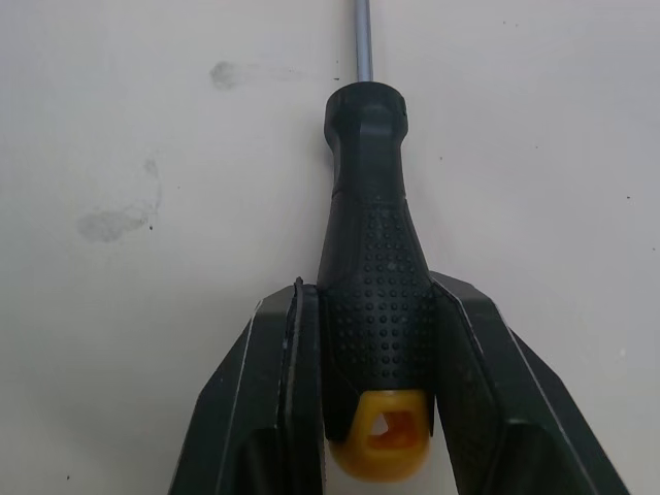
Seen from the camera, the loose screwdriver at (373, 259) lies at a depth of 81 millimetres.
Seen from the camera, the spot at (291, 175) lies at a depth of 100 millimetres.
Seen from the camera, the spot at (210, 203) lies at a depth of 99 millimetres.
Seen from the camera, the spot at (176, 129) lies at a depth of 104 millimetres.
Seen from the camera, the spot at (340, 391) lies at a depth of 77 millimetres.
Seen from the camera, the spot at (227, 257) lies at a depth of 95 millimetres.
In camera coordinates, the spot at (327, 78) has a depth of 106 millimetres.
The picture puts the spot at (179, 175) at a depth of 101 millimetres.
